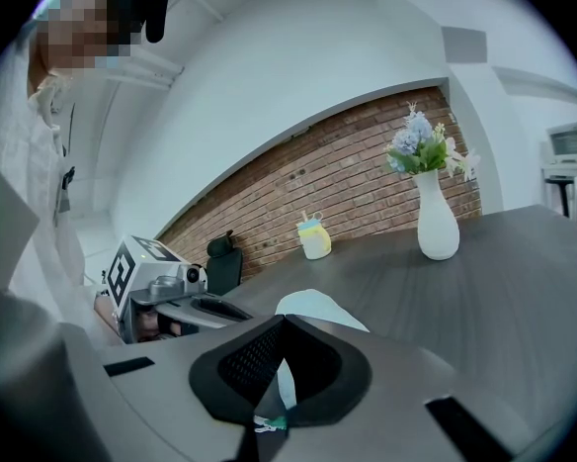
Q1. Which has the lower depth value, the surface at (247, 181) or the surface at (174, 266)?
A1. The surface at (174, 266)

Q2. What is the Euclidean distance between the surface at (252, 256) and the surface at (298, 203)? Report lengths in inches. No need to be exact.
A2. Around 23 in

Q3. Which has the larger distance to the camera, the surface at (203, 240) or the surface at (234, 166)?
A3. The surface at (203, 240)

